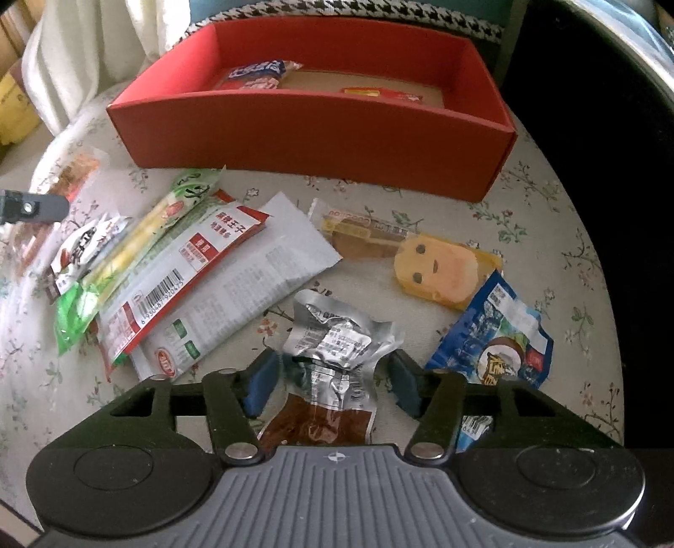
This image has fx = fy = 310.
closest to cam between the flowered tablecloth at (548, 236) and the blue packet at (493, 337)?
The blue packet is the nearer one.
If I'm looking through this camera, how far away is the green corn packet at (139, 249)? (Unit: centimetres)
Its depth is about 17.3 centimetres.
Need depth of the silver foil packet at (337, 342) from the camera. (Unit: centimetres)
Depth: 13.2 centimetres.
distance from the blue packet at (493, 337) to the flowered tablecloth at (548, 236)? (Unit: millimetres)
Roughly 107 millimetres.
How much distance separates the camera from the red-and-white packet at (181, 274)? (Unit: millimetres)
157 millimetres from the camera.
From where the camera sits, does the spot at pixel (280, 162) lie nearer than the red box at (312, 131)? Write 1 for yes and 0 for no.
0
